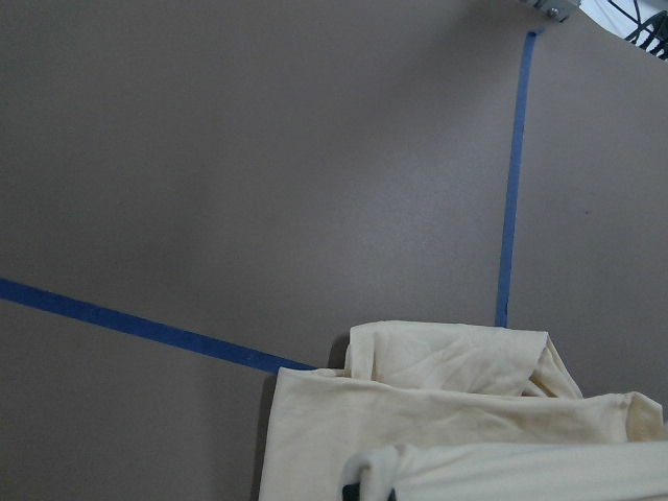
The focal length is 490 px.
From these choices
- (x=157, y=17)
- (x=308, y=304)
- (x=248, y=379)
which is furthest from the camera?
(x=157, y=17)

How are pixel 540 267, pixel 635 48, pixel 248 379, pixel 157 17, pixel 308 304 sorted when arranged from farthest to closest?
pixel 635 48
pixel 540 267
pixel 157 17
pixel 308 304
pixel 248 379

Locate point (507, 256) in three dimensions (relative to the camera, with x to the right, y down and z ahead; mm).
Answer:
(132, 2, 369)

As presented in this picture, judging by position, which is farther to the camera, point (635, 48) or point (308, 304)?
point (635, 48)

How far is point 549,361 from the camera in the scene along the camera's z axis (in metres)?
0.344

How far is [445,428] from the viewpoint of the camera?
0.992ft

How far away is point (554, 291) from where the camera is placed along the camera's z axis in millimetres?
374

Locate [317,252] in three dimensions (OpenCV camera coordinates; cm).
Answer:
(-1.1, -0.1, 32.1)

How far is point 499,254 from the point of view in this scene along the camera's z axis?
1.205 ft

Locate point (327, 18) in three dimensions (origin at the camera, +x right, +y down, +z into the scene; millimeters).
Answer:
(-6, -183, 378)

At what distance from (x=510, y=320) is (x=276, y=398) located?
0.183 m

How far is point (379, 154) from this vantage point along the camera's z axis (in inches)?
14.08

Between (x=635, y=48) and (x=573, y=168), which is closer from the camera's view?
(x=573, y=168)

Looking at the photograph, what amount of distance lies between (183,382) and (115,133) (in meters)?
0.158

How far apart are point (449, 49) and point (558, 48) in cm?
12.3

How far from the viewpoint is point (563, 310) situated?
1.221ft

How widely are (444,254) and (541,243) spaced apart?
9.0 cm

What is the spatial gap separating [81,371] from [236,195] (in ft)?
0.442

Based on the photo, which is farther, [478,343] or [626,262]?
[626,262]

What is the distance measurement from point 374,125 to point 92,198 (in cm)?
19.9

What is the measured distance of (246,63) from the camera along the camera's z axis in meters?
0.343

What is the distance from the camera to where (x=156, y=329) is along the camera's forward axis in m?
0.275

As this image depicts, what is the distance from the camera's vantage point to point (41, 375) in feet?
0.825
